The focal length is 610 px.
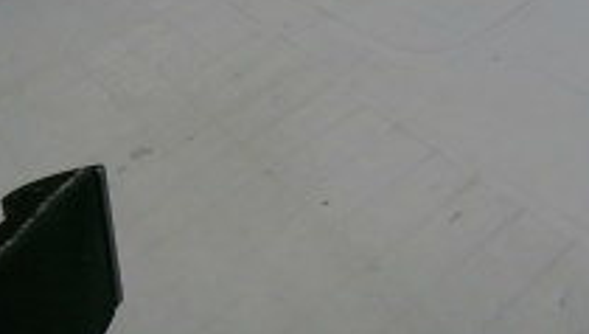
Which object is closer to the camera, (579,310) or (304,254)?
(579,310)

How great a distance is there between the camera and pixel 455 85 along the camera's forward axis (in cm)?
24.0

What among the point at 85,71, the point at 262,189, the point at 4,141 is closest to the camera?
the point at 262,189

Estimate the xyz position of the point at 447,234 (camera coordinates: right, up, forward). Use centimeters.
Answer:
(4.9, -2.1, 19.2)

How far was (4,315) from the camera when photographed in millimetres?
69

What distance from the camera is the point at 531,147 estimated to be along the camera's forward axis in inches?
8.22

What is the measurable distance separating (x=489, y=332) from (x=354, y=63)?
0.136m

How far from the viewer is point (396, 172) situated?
21.4cm

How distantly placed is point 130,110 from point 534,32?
0.177 m

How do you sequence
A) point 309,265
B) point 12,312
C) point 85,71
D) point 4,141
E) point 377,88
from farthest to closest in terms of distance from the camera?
point 85,71 > point 4,141 > point 377,88 > point 309,265 > point 12,312

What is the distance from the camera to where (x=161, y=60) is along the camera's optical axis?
0.294 metres

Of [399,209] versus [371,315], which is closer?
[371,315]

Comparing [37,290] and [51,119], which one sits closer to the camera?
[37,290]

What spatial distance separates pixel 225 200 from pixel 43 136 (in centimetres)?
10.1

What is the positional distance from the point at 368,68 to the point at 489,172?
77mm

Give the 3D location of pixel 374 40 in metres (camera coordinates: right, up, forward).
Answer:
(0.036, 0.057, 0.272)

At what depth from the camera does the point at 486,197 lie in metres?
0.198

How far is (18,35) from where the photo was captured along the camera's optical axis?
0.340 metres

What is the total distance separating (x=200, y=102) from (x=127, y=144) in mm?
35

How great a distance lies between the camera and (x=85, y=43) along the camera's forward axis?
1.048 ft

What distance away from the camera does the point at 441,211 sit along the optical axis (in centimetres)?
19.8

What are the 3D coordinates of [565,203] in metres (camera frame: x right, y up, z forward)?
(0.087, -0.012, 0.190)
